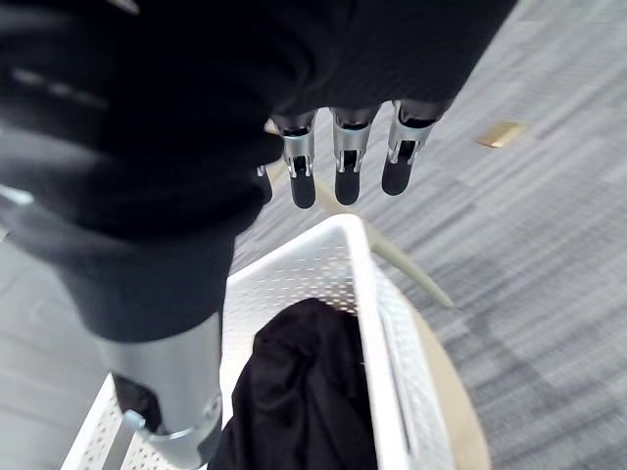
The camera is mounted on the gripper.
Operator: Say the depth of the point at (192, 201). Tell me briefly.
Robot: The point at (192, 201) sits about 6.1 centimetres away.
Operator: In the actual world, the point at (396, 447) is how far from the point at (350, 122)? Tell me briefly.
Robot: I get 16.1 centimetres.
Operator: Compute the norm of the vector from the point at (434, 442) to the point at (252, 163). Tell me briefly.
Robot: That's roughly 23.2 centimetres.
